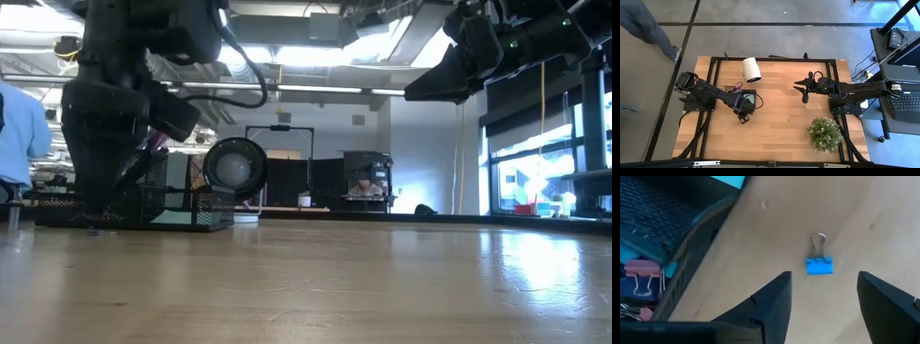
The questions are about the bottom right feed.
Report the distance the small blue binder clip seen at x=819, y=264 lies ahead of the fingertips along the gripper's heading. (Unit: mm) 20
